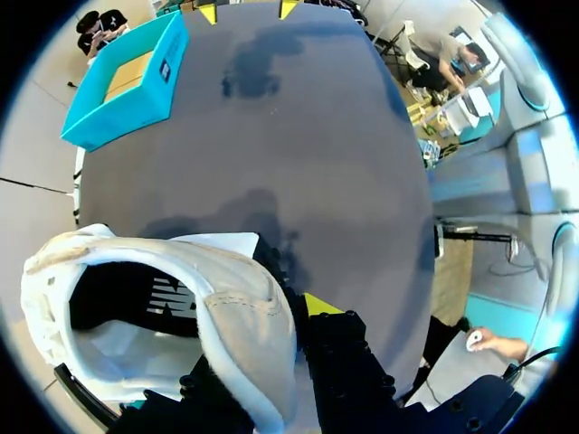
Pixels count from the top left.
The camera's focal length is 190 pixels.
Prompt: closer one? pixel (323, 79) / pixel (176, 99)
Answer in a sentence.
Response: Looking at pixel (323, 79) and pixel (176, 99), what sits nearer the lens is pixel (176, 99).

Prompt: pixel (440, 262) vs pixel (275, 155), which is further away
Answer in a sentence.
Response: In this photo, of pixel (440, 262) and pixel (275, 155), the more distant one is pixel (440, 262).

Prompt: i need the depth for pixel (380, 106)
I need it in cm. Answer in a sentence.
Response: In this image, the depth of pixel (380, 106) is roughly 40.5cm.

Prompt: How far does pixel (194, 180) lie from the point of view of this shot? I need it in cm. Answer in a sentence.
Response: The range from the camera to pixel (194, 180) is 34.0cm.

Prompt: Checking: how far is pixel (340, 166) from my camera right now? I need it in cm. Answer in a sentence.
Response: The distance from the camera to pixel (340, 166) is 38.1cm.

